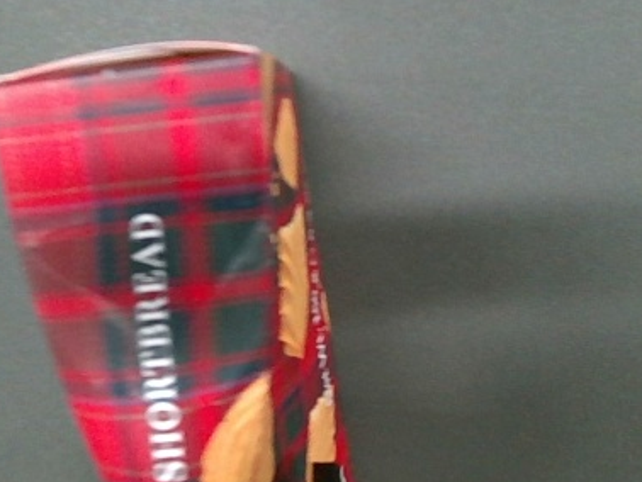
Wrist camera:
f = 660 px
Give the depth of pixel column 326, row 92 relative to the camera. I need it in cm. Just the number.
18.7

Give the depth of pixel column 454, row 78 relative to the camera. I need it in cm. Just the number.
18.8

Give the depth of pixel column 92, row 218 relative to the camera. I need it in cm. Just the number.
9.9

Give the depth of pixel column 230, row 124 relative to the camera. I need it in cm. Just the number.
10.2

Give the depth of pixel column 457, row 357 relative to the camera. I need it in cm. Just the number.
20.2

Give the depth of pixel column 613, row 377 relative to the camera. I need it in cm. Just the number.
20.6

